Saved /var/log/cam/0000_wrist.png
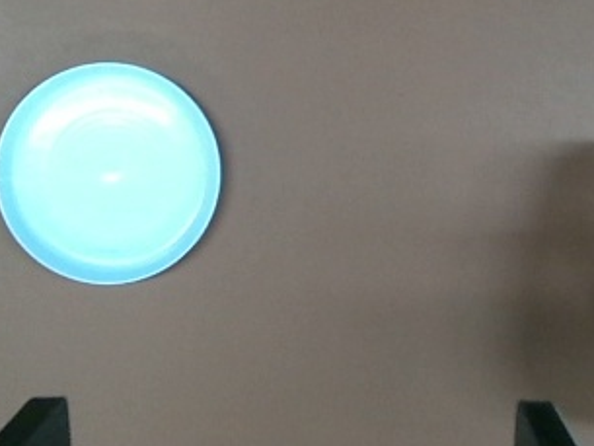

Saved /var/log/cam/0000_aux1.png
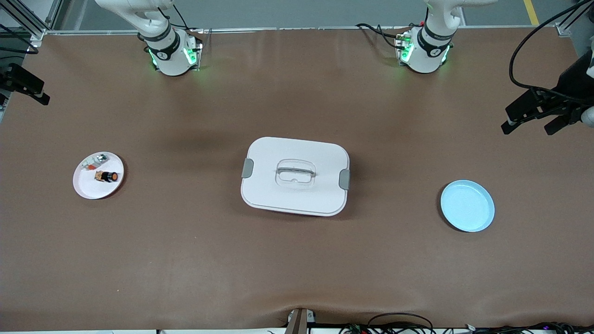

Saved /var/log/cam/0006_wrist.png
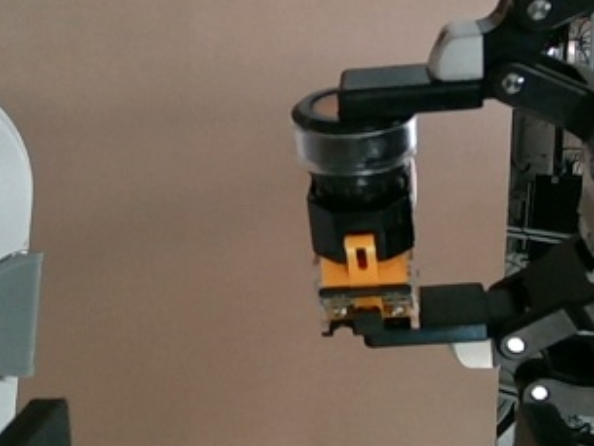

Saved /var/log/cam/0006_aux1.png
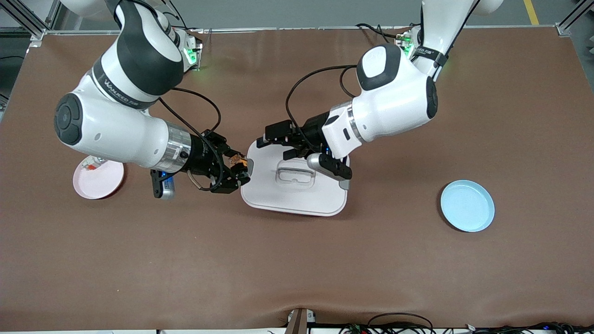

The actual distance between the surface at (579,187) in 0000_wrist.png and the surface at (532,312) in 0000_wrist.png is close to 121 millimetres.
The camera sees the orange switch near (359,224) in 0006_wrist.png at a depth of 206 millimetres.
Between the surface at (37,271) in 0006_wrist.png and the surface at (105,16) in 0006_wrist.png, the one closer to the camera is the surface at (37,271) in 0006_wrist.png.
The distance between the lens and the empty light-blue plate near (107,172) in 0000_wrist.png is 653 millimetres.
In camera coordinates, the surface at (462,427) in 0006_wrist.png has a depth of 1252 millimetres.
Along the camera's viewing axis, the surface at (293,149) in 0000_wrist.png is 661 millimetres out.
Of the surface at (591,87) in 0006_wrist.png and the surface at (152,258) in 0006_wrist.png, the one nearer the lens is the surface at (591,87) in 0006_wrist.png.
